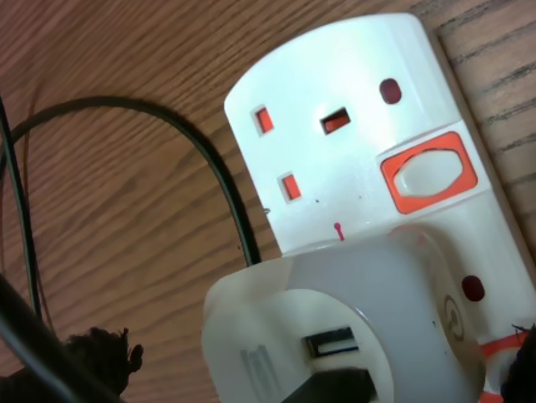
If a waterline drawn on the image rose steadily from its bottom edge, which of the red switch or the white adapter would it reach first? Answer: the white adapter
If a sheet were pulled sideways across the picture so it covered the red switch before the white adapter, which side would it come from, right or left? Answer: right
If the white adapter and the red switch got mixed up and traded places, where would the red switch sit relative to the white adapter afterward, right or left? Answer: left
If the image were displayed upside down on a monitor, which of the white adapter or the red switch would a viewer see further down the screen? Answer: the red switch
